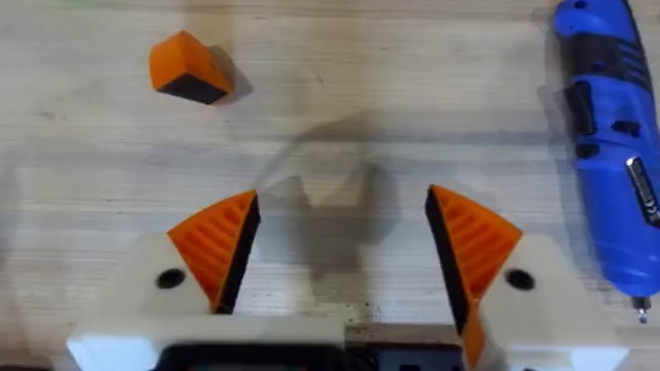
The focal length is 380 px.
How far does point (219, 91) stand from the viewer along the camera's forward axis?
0.246 metres

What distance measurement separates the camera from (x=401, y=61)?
277mm

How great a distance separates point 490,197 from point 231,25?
0.757ft

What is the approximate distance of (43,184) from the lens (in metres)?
0.282

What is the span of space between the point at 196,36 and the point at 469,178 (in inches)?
8.96

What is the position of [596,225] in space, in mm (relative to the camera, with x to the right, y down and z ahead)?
(184, 32, 264)

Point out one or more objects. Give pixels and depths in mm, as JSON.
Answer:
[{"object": "blue screwdriver", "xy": [608, 134], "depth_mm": 246}, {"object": "orange wedge", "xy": [189, 68], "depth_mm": 198}]

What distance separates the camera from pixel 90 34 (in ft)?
0.894

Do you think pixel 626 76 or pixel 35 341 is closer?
pixel 626 76

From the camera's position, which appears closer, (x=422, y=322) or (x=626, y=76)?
(x=626, y=76)

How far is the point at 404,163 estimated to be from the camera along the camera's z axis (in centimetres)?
28.4

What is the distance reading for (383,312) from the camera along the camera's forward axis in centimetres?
29.5

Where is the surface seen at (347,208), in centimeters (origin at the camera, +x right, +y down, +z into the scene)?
(1.0, 2.2, 28.7)

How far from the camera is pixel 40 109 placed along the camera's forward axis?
277 mm

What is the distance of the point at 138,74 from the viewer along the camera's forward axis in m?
0.276

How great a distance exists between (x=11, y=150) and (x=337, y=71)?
249 mm

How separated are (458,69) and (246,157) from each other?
16.9 cm
